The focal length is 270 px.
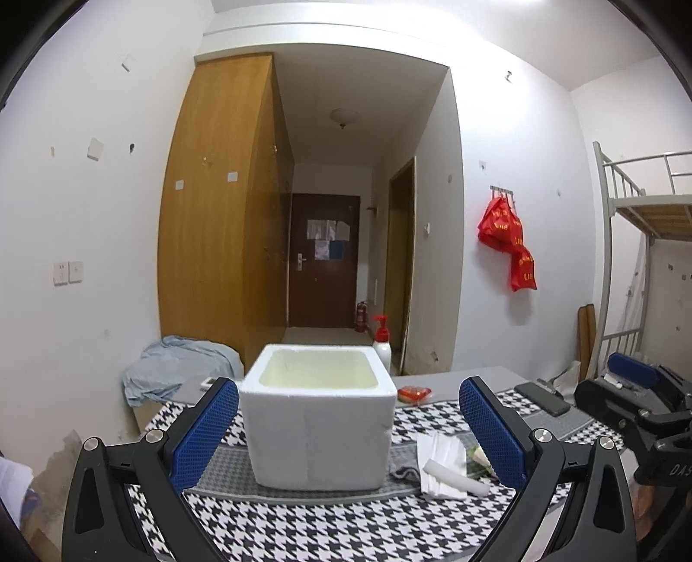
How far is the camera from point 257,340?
1.878 m

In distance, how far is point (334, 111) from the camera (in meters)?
2.139

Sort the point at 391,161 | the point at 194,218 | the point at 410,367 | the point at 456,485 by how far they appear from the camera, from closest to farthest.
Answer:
the point at 456,485 < the point at 194,218 < the point at 410,367 < the point at 391,161

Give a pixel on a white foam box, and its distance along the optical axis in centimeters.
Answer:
(318, 413), 27.0 centimeters

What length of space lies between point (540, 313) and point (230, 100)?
8.449 ft

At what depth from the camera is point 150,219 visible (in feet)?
3.865

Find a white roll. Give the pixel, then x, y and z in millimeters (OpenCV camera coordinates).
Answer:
(444,471), at (135, 238, 298)

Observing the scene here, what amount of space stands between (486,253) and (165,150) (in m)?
2.094

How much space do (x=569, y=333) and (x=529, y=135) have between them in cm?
163.0

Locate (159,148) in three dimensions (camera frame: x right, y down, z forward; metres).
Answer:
(-1.120, -0.910, 1.089)

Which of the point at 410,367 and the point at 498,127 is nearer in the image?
the point at 498,127

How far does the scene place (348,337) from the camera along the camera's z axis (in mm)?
3622

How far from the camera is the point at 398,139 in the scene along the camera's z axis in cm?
251.9

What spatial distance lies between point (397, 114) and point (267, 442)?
2.790 metres

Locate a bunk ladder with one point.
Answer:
(623,268)

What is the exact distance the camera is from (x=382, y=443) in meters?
0.285

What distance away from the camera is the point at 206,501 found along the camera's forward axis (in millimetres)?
236

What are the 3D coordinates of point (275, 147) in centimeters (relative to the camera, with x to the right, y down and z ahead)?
(-63.1, -133.8, 198.6)

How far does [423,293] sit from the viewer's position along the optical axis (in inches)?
79.80

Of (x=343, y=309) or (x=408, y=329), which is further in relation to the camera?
(x=343, y=309)
